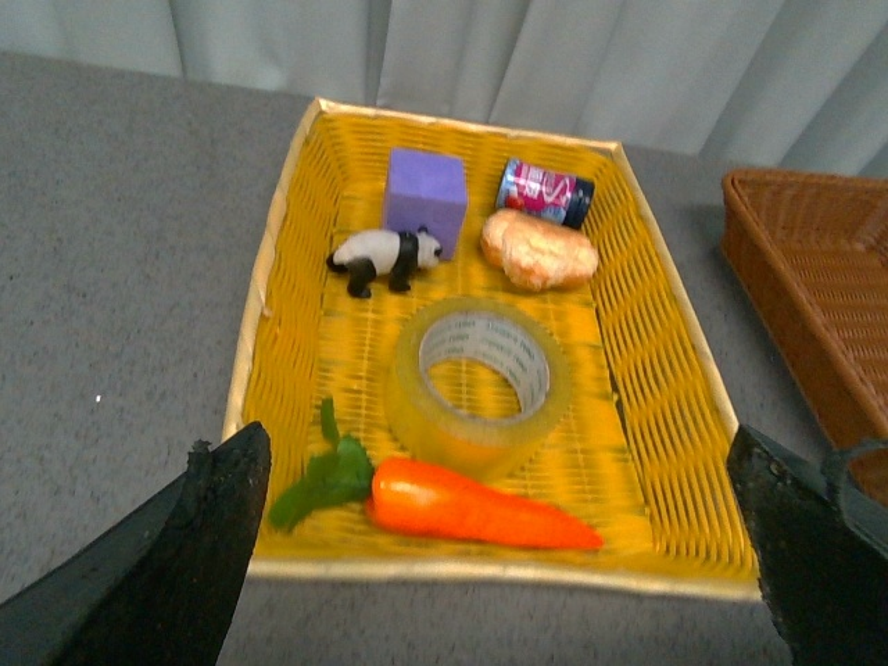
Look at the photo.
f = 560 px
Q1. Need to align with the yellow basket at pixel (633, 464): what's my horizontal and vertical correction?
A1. right: 11.9 centimetres / down: 19.2 centimetres

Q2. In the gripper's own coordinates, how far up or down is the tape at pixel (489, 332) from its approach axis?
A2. down: 11.4 centimetres

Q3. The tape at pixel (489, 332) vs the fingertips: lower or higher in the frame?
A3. higher

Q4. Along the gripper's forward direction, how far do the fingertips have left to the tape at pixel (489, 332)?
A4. about 24.6 centimetres

